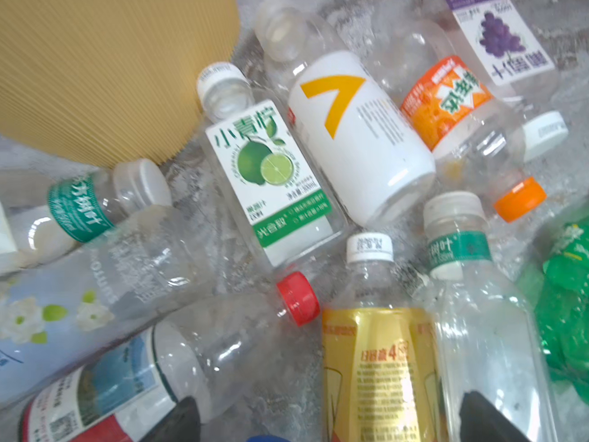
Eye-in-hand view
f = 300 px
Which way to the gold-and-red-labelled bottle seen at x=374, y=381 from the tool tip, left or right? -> right
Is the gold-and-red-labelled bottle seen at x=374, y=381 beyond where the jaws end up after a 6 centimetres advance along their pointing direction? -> no
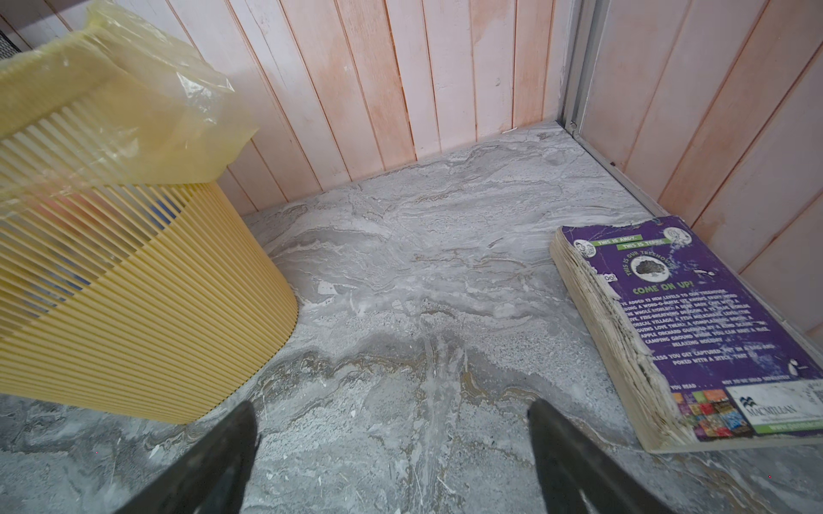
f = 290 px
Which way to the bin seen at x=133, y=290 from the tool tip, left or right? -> left
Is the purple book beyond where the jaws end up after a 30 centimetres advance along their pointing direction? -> no
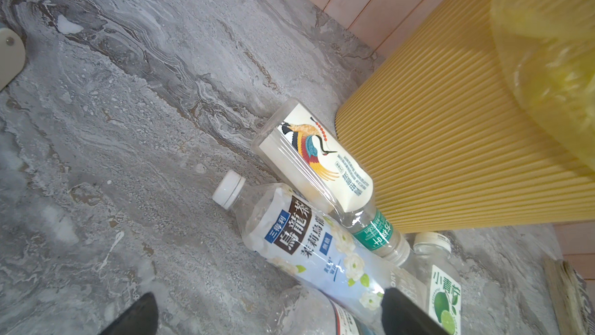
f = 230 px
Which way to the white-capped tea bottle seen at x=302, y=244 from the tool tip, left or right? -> right
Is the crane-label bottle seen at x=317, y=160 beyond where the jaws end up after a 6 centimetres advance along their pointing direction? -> yes
